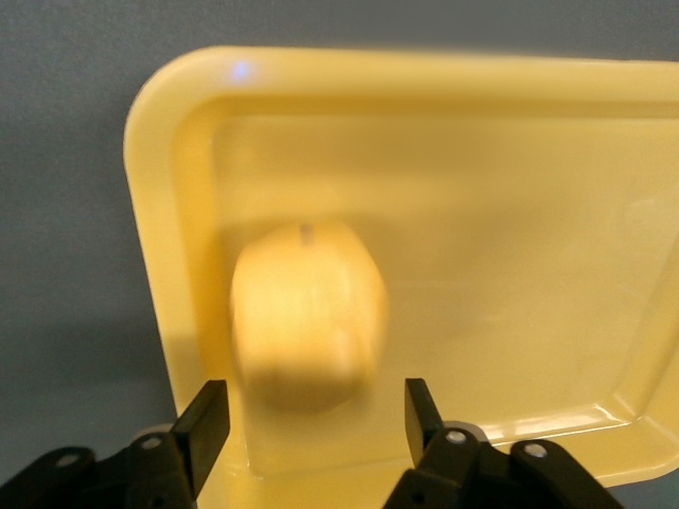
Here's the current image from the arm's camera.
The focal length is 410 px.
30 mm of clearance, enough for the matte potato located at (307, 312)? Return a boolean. False
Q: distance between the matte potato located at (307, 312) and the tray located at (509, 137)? Around 116 mm, point to point.
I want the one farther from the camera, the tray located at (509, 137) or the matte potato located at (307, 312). That's the tray.
